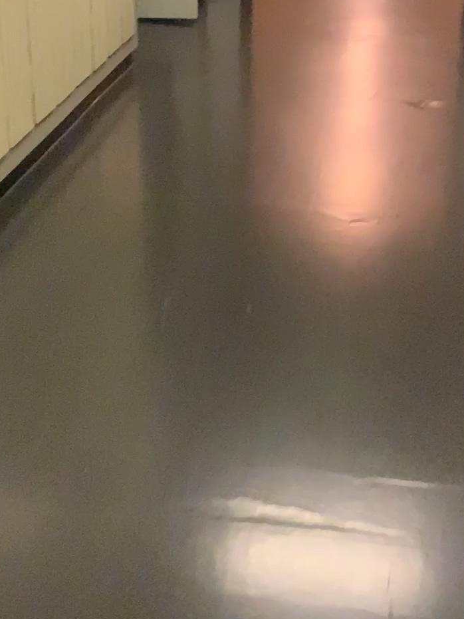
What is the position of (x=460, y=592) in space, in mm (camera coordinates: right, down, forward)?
(421, 519, 2071)

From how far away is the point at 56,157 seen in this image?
433 cm

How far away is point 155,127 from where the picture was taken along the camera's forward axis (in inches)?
186

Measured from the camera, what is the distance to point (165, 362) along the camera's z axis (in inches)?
112

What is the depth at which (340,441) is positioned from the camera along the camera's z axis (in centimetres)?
252

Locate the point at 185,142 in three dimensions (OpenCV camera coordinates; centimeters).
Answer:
(-20, -71, 452)

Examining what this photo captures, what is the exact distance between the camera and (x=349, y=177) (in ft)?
13.4

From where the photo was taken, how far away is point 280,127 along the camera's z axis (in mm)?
4701

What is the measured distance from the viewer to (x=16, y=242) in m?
3.52

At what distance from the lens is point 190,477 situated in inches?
94.2

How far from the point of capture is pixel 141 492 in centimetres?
234

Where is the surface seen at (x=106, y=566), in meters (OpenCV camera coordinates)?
(-0.25, 0.49, 2.12)

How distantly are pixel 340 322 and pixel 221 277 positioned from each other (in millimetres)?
446
